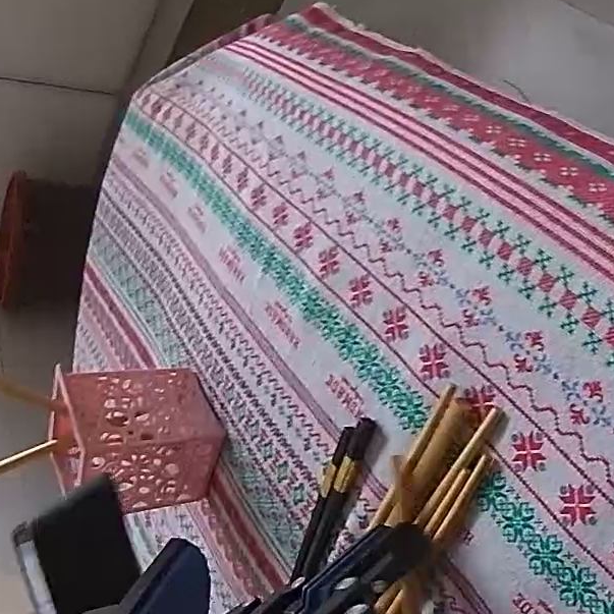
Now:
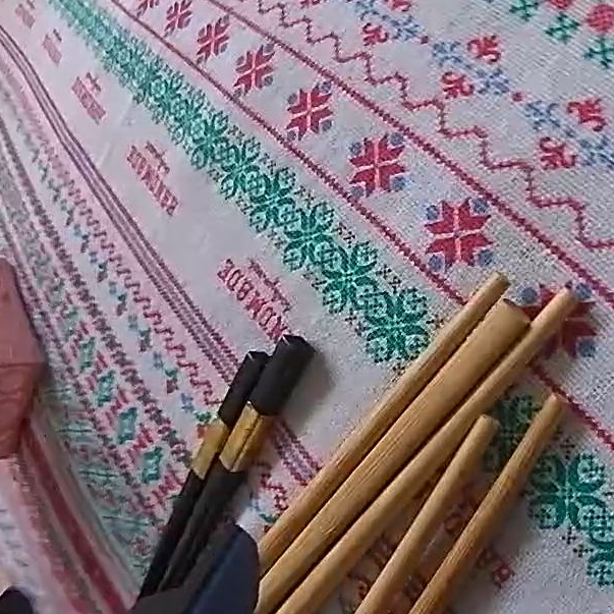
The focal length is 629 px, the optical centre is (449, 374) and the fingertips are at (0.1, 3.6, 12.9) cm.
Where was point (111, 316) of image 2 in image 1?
[268, 406]
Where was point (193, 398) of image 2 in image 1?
[319, 453]
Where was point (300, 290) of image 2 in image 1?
[367, 392]
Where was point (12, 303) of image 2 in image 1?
[198, 398]
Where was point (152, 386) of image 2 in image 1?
[296, 447]
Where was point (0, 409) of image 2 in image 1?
[196, 467]
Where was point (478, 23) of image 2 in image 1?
[431, 242]
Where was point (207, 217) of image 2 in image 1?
[316, 350]
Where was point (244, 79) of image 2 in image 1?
[325, 268]
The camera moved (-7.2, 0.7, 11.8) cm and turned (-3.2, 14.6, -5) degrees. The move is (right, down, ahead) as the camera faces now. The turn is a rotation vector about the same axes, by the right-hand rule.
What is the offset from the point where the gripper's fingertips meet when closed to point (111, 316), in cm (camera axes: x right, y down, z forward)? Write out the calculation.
Match in image 1: (268, 406)
Lens distortion: too large to triangulate
Depth: about 19.0 cm
Right of the camera: about -11.4 cm
Down from the camera: about -2.0 cm
From the fingertips = (right, down, depth) - fingertips = (-11.4, -2.0, 19.0) - (0.1, 3.6, 12.9) = (-11.5, -5.6, 6.1) cm
Between the fingers? no
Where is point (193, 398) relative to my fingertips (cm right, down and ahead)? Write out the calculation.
Match in image 1: (319, 453)
Lens distortion: too large to triangulate
Depth: about 17.1 cm
Right of the camera: about -7.4 cm
Down from the camera: about 0.7 cm
From the fingertips = (right, down, depth) - fingertips = (-7.4, 0.7, 17.1) - (0.1, 3.6, 12.9) = (-7.5, -2.9, 4.2) cm
Between the fingers? no
